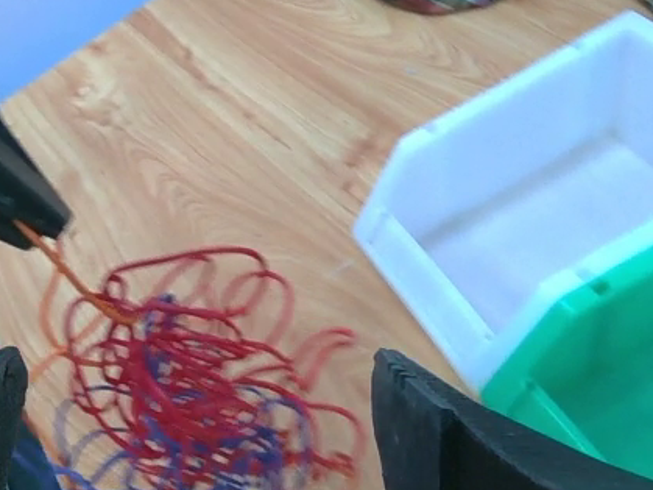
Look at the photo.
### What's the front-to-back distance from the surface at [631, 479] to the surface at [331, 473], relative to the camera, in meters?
0.261 m

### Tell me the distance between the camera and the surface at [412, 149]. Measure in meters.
0.362 m

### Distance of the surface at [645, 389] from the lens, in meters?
0.342 m

